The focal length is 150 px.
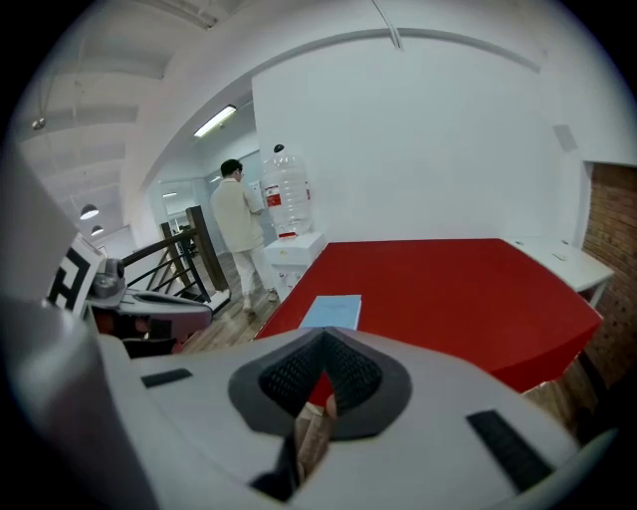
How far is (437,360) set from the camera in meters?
0.05

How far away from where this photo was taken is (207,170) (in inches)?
136.30

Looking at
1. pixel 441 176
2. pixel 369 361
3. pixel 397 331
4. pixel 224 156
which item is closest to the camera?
pixel 369 361

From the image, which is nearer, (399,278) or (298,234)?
(399,278)

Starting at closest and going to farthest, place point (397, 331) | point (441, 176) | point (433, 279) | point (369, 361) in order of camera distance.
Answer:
point (369, 361) < point (397, 331) < point (433, 279) < point (441, 176)

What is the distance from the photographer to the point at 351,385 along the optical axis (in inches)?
2.84

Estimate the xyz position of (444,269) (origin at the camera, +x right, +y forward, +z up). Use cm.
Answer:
(50.2, 50.9, -6.1)

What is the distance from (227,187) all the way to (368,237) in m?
1.40

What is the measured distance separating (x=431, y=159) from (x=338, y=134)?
0.54m

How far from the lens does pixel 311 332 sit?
0.317ft

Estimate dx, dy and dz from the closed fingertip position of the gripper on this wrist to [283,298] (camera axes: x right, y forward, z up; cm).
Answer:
(-25.4, 89.9, -25.2)

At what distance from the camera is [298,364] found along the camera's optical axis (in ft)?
0.25

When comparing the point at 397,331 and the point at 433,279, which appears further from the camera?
the point at 433,279

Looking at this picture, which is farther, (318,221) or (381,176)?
(318,221)

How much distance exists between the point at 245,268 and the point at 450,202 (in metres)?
1.93

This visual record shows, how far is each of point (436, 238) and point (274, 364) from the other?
104.0 cm

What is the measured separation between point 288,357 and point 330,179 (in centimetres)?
94.7

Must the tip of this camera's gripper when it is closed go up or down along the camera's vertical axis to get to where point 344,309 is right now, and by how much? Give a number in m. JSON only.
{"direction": "down", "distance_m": 0.109}

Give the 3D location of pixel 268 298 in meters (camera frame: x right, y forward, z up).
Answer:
(-0.702, 1.909, -0.587)

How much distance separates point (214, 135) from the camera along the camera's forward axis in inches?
113.39

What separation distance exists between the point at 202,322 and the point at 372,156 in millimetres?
967

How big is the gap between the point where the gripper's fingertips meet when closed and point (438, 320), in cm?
39.9

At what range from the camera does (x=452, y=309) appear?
333 mm

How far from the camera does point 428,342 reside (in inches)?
10.76

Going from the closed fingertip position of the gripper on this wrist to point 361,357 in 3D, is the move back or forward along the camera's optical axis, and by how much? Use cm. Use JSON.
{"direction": "back", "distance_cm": 3.7}

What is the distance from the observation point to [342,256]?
790 mm

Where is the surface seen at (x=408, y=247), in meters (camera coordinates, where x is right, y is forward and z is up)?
(0.479, 0.752, 0.038)
